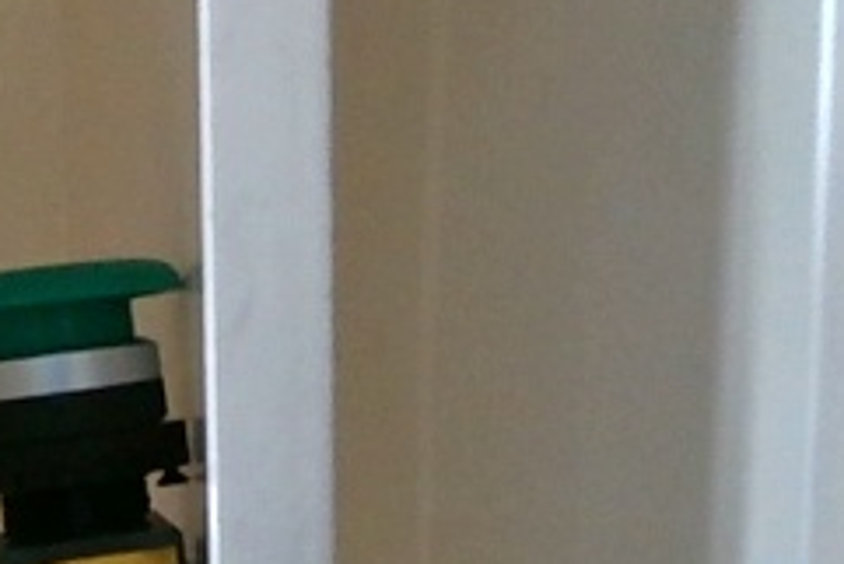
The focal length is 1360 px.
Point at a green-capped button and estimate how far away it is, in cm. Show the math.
Position in the image: (47, 310)
Opposite edges: (43, 269), (54, 352)
Apparent span = sqrt((54 - 43)^2 + (352 - 269)^2) = 84 px
Actual span ≈ 1.2 cm
Distance from the camera = focal length * actual span / apparent span = 1360 * 1.2 / 84 = 19.4 cm
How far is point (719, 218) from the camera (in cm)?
17.6
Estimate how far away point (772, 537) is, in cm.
16.1
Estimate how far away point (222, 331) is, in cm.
12.6
